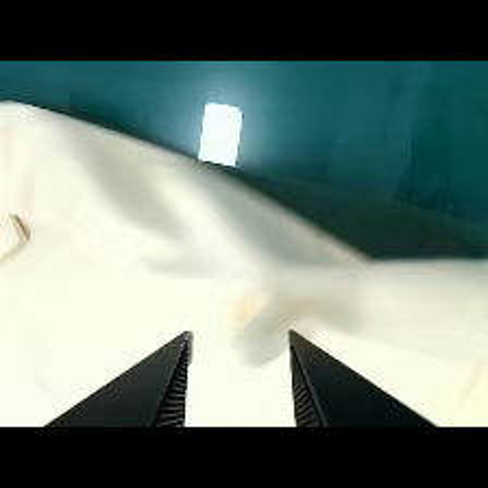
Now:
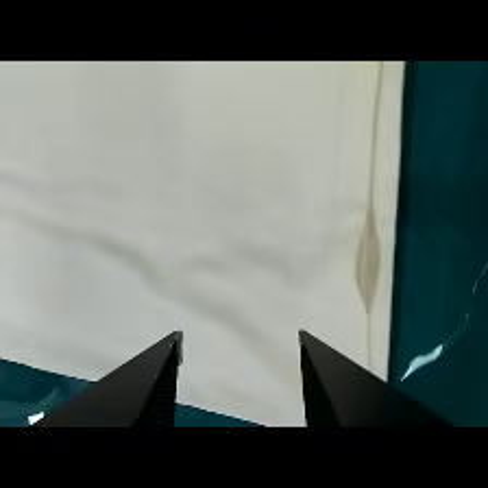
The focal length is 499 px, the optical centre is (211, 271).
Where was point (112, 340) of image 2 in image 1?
out of view
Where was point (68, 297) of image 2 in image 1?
out of view
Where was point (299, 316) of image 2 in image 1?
out of view
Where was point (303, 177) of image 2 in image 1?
out of view
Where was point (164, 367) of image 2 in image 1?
on the gripper
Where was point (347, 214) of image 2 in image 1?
out of view
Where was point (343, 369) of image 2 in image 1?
on the gripper
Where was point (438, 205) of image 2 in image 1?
out of view
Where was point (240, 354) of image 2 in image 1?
out of view
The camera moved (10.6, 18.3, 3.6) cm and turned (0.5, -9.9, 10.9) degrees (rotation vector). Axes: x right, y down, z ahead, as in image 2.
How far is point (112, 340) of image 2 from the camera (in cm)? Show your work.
Same point in image 1: out of view, so can't triangulate
Estimated depth ~ 38.1 cm
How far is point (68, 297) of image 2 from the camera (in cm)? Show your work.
Same point in image 1: out of view, so can't triangulate
Estimated depth ~ 38.6 cm
